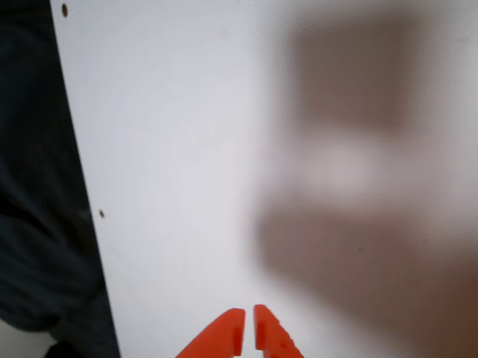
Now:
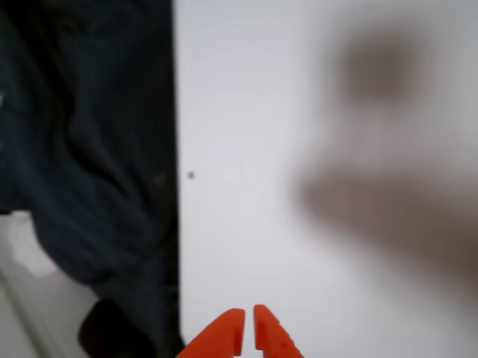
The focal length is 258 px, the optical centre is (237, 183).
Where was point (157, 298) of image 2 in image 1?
[109, 340]
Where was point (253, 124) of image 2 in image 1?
[149, 156]
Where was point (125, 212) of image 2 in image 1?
[51, 254]
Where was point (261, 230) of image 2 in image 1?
[178, 274]
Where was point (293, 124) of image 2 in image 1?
[185, 156]
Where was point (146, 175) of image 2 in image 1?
[70, 211]
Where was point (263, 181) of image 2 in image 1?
[170, 219]
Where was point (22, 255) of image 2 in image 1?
out of view
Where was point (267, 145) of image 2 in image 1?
[166, 180]
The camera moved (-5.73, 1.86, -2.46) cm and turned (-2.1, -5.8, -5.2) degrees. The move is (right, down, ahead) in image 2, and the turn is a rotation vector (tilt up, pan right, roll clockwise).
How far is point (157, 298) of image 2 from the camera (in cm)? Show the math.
Match in image 1: (109, 340)
Lens distortion: small
Without the rotation = (109, 340) rotated by (2.1, 5.8, 5.2) degrees = (130, 310)
Shift in x = 130 − 157 = -27 px
Pixels from centre = 130 − 237 = -107 px
Depth = (focal length × move right − pixels from centre × move ahead) ÷ shift = (258 × (-5.73) − (-107) × (-2.46)) ÷ (-27) = (-1478.34 − 263.22) ÷ (-27) = -1741.56 ÷ (-27) = 64.5 cm
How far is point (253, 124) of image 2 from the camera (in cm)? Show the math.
Match in image 1: (149, 156)
Lens distortion: small
Without the rotation = (149, 156) rotated by (2.1, 5.8, 5.2) degrees = (180, 141)
Shift in x = 180 − 253 = -73 px
Pixels from centre = 180 − 237 = -57 px
Depth = (focal length × move right − pixels from centre × move ahead) ÷ shift = (258 × (-5.73) − (-57) × (-2.46)) ÷ (-73) = (-1478.34 − 140.22) ÷ (-73) = -1618.56 ÷ (-73) = 22.2 cm
